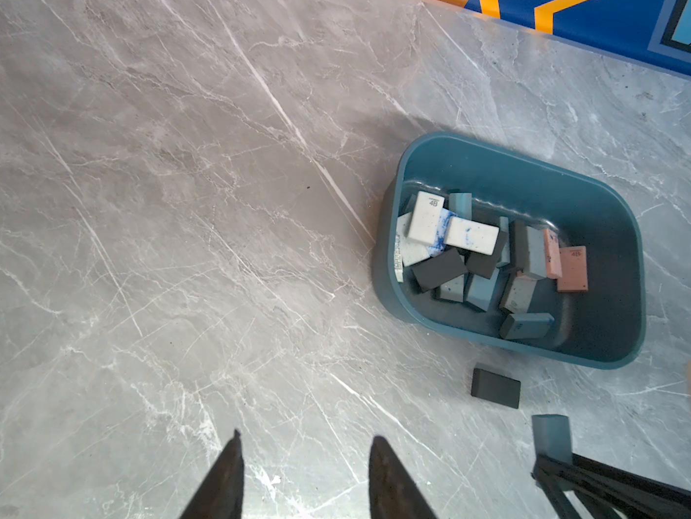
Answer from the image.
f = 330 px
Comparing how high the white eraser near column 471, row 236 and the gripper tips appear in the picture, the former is higher.
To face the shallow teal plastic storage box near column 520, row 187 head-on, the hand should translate 0.21 m right and 0.01 m up.
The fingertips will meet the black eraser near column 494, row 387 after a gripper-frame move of 0.17 m right, 0.15 m down and 0.17 m forward.
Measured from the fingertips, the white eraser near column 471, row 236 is 0.27 m away.
